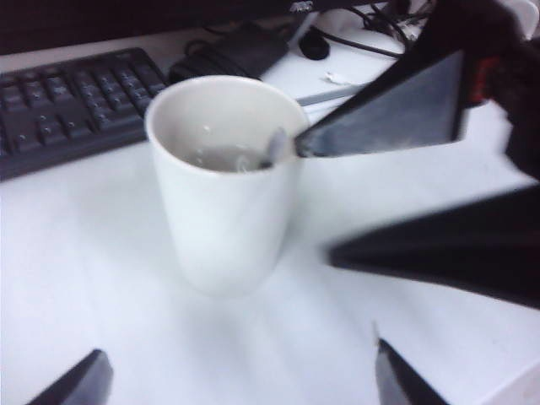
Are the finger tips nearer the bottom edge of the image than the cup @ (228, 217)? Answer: Yes.
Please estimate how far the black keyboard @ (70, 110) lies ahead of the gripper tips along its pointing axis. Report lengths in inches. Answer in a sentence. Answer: The black keyboard @ (70, 110) lies ahead of the gripper tips, along the gripper axis, by 10.1 in.
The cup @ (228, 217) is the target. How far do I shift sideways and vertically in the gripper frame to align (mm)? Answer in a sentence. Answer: To line the gripper up with the cup @ (228, 217) in its own frame, it should move 17 mm left and 21 mm down.
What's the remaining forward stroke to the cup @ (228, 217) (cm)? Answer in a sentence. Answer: The forward offset of the cup @ (228, 217) from the gripper's fingertips along the approach axis is 10.2 cm.
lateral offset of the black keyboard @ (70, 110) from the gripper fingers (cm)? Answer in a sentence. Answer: The lateral offset of the black keyboard @ (70, 110) from the gripper fingertips is 16.7 cm left.
